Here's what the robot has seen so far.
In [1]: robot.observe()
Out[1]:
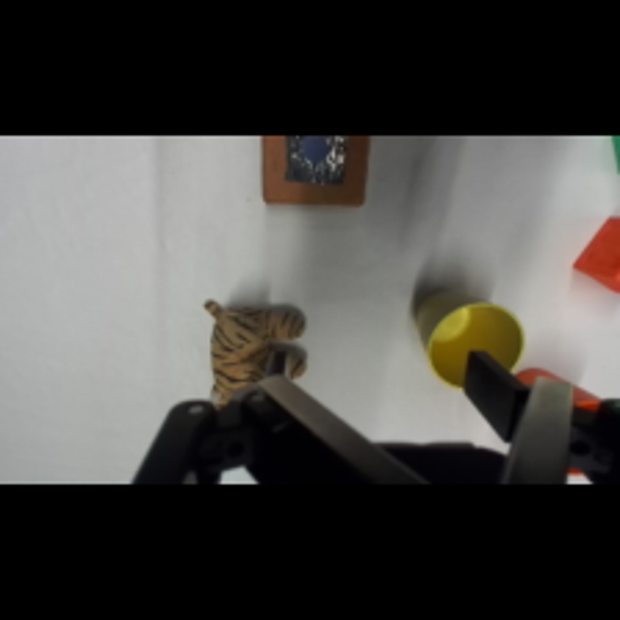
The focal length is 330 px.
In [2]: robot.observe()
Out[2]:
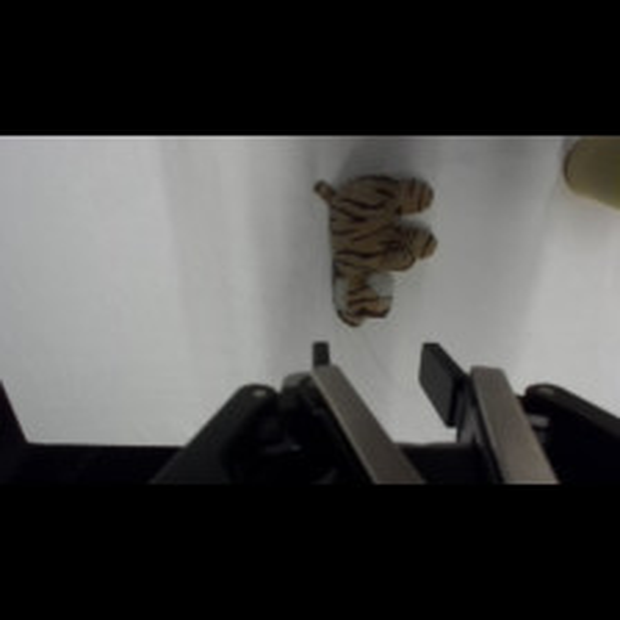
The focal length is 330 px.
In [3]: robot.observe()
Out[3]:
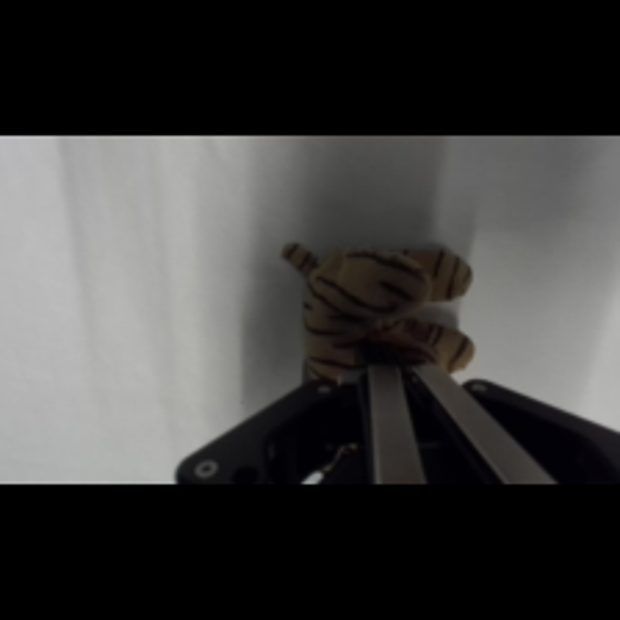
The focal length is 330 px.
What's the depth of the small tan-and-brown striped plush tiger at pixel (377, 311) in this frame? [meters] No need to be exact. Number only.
0.15
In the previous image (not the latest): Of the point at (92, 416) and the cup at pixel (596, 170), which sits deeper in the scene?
point at (92, 416)
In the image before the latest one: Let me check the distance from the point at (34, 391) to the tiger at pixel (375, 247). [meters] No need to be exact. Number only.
0.47
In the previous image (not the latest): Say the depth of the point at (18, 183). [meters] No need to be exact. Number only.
0.33
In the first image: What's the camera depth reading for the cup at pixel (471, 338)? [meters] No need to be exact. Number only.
0.35
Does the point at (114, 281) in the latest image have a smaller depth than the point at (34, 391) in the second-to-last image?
yep
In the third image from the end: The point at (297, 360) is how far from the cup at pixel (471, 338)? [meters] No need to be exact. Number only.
0.18
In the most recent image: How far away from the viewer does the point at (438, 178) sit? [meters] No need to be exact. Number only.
0.19
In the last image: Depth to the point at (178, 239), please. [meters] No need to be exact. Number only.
0.20
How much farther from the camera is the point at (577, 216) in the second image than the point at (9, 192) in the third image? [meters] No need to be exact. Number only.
0.12
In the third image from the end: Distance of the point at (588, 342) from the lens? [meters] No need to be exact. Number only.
0.36
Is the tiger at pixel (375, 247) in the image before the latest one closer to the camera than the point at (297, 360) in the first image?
yep
